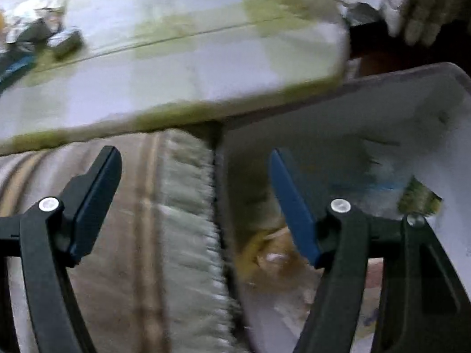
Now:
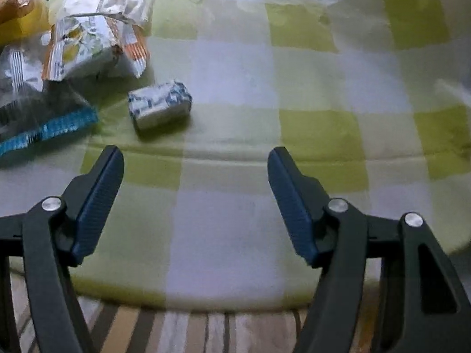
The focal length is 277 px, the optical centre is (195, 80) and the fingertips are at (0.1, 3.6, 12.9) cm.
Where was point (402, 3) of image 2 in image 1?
out of view
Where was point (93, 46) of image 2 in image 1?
[29, 22]
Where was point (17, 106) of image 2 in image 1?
out of view
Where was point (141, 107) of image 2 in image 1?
[54, 42]
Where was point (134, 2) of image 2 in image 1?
out of view
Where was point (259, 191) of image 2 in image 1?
[119, 64]
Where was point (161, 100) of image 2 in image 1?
[64, 35]
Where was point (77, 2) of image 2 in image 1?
[19, 8]
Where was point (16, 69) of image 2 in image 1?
out of view
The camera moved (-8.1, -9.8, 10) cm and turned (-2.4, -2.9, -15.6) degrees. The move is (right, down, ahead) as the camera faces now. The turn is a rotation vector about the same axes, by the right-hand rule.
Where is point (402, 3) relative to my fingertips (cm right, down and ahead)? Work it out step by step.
Match in image 1: out of view, so can't triangulate
Depth by eye ~ 18.5 cm
Right of the camera ~ 18.0 cm
Down from the camera ~ -6.7 cm
Offset = (right, down, depth) - fingertips = (18.0, -6.7, 18.5) - (0.1, 3.6, 12.9) = (17.9, -10.3, 5.6) cm
Between the fingers? no
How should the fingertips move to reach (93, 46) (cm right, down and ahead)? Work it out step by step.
Match in image 1: (29, 22)
Lens distortion: too large to triangulate
Depth by eye ~ 16.1 cm
Right of the camera ~ -6.3 cm
Down from the camera ~ -2.1 cm
Offset = (right, down, depth) - fingertips = (-6.3, -2.1, 16.1) - (0.1, 3.6, 12.9) = (-6.4, -5.7, 3.2) cm
Between the fingers? no
